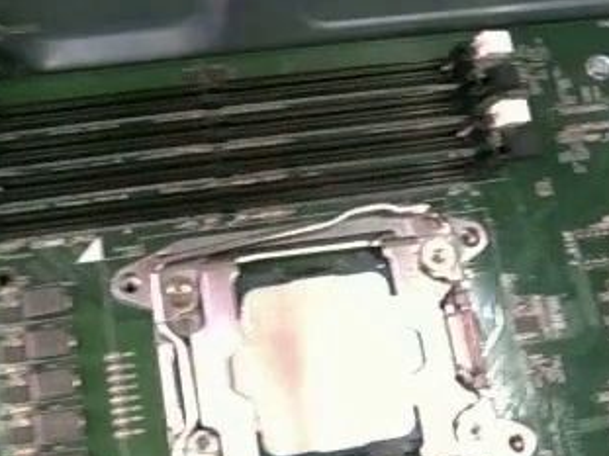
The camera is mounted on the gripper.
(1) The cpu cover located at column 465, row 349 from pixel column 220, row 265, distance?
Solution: About 6.7 centimeters, straight-line.
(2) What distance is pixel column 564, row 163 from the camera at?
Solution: About 23.1 centimeters.
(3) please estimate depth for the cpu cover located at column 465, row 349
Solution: 20.6 centimeters from the camera.
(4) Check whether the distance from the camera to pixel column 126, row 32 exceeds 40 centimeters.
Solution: No.
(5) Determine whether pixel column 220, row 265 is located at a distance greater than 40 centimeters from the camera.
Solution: No.
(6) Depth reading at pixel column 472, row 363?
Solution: Maybe 20.6 centimeters.
